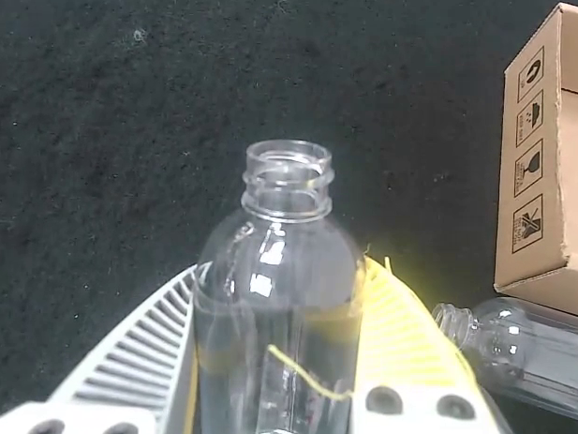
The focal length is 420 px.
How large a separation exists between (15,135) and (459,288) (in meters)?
0.235

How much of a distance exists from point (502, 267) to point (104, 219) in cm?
19.3

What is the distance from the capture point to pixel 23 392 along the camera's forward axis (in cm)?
17.2

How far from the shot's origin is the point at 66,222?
0.200 meters

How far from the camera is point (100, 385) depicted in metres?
0.082

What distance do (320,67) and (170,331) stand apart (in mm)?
203

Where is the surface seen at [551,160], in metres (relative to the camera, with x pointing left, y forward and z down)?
(-0.118, 0.195, -0.025)

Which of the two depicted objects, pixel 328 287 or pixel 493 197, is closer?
pixel 328 287

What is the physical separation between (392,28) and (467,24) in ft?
0.174

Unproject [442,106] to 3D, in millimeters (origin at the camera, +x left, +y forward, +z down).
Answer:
(-91, 256, -66)

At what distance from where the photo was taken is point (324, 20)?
0.276m

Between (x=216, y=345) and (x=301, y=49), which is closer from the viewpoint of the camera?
(x=216, y=345)

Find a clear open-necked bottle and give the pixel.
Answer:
[276, 299]

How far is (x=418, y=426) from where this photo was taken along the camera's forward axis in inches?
2.92

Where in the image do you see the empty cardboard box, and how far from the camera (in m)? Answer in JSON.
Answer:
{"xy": [543, 159], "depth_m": 0.201}

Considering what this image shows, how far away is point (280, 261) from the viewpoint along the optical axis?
9.8 centimetres

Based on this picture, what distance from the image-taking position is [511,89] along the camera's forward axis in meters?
0.256

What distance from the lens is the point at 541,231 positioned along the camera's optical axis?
0.612 ft
